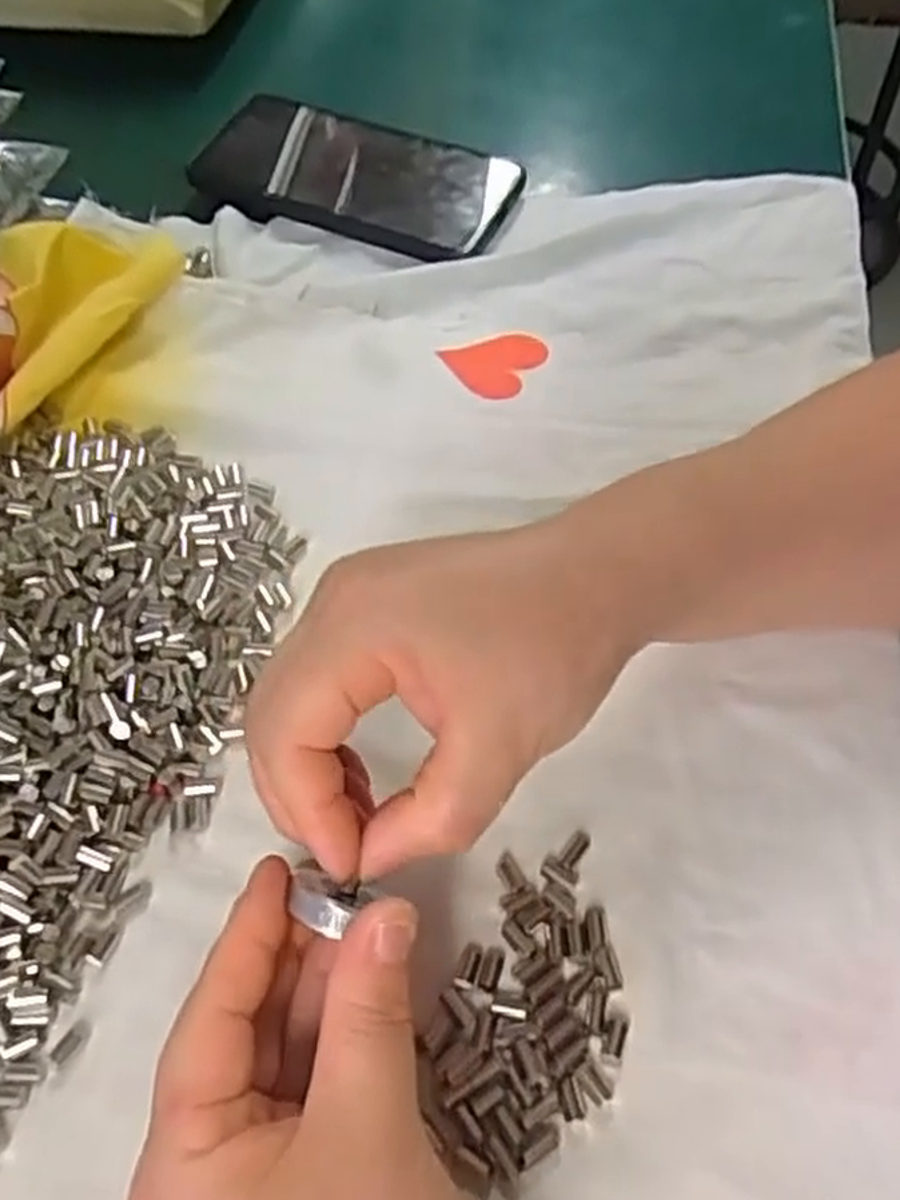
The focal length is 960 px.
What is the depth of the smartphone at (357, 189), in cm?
49.3
